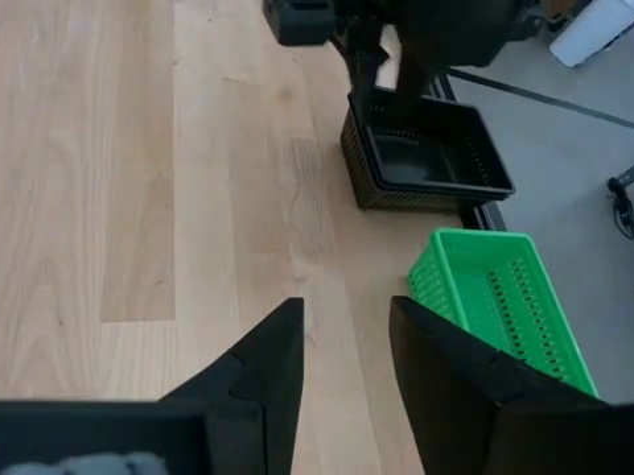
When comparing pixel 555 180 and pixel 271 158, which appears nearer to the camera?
pixel 271 158

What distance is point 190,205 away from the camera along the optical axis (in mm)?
342

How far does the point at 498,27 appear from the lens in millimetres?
227

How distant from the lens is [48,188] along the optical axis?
0.986 ft

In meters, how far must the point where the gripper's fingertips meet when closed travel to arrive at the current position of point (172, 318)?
0.216

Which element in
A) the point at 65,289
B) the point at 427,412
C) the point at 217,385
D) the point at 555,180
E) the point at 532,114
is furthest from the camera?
the point at 532,114

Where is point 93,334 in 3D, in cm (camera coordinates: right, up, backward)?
(-14.3, -6.2, -26.7)

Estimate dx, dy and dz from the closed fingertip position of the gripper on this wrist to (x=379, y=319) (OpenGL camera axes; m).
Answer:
(0.045, -0.050, -0.253)

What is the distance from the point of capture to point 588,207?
2.119 metres

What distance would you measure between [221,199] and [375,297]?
156 millimetres

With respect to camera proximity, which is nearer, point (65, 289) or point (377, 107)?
point (65, 289)

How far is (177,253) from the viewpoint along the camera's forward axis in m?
0.317

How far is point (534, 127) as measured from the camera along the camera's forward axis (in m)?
2.281

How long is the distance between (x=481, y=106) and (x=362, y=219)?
6.642 feet

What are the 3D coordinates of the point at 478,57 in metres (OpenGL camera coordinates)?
(0.091, 0.101, -0.243)

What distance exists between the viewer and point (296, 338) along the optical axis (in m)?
0.083

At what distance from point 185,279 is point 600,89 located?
340.4 cm

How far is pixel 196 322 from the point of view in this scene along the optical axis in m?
0.298

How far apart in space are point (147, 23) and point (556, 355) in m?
0.483

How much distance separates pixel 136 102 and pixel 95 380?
0.771ft

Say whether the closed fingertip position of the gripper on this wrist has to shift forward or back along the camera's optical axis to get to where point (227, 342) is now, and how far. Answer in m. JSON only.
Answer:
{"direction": "forward", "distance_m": 0.191}

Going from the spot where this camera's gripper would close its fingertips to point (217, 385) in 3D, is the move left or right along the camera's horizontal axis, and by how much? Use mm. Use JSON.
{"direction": "left", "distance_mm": 22}

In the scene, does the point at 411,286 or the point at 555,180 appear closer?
the point at 411,286

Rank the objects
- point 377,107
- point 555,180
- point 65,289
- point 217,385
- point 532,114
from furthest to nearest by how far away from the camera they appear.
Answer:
1. point 532,114
2. point 555,180
3. point 377,107
4. point 65,289
5. point 217,385

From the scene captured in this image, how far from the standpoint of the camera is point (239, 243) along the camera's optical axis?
0.343 meters

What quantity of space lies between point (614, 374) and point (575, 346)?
162.9 cm

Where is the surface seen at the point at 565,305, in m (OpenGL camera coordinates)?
(0.974, -0.267, -1.700)
